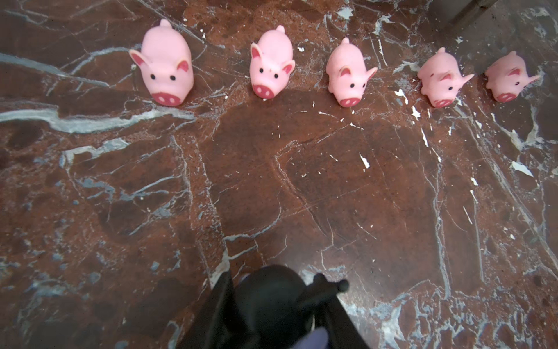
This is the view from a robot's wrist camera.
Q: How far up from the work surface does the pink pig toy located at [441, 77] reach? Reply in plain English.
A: It stands 28 mm high.
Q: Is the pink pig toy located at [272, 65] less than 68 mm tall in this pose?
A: Yes
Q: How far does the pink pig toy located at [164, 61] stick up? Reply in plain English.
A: Its top is 27 mm up.
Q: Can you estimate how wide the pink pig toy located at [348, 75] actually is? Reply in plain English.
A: About 40 mm across.
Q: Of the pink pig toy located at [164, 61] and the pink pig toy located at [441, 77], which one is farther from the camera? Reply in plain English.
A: The pink pig toy located at [441, 77], it's more distant.
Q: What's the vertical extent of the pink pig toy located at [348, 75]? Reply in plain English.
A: I'd say 29 mm.
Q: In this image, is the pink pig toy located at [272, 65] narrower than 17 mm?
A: No
